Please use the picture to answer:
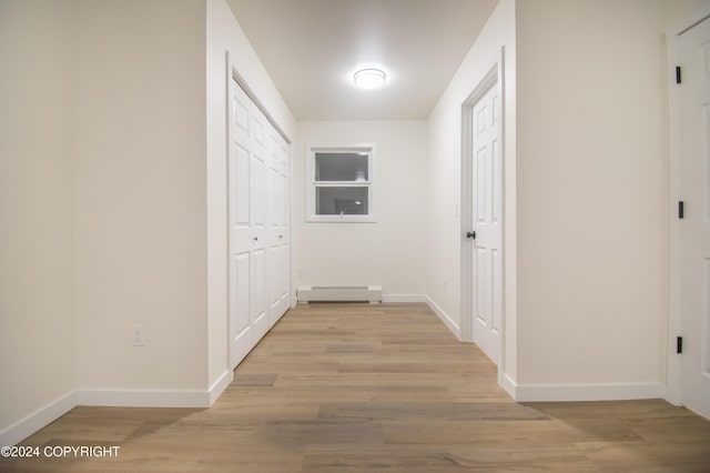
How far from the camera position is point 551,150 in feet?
6.33

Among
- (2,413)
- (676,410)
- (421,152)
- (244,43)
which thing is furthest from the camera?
(421,152)

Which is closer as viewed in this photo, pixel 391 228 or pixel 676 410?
pixel 676 410

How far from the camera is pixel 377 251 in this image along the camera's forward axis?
4.77 meters

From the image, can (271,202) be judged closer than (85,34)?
No

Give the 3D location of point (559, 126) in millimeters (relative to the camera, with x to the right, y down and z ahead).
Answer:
(1176, -634, 1930)

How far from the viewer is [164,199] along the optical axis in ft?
6.23

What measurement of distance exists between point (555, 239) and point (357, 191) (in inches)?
127

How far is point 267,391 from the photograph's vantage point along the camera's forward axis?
2.09 meters

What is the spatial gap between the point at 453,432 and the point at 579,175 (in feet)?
5.14

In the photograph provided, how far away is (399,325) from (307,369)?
1401 mm

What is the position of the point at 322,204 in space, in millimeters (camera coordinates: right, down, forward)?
(-476, -460, 4891)

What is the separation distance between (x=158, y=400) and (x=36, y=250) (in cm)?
100

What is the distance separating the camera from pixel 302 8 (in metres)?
2.30

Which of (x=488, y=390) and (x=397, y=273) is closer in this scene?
(x=488, y=390)

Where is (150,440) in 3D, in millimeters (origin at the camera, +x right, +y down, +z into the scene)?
(-968, 963, 1589)

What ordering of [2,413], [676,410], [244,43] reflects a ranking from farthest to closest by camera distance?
[244,43], [676,410], [2,413]

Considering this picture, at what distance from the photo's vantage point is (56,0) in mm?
1766

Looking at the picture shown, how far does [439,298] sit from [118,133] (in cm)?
332

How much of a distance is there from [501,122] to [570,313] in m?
1.21

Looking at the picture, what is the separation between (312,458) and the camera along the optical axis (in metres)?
1.46

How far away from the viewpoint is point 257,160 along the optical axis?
3.05 meters

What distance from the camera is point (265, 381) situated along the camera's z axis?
2.23m
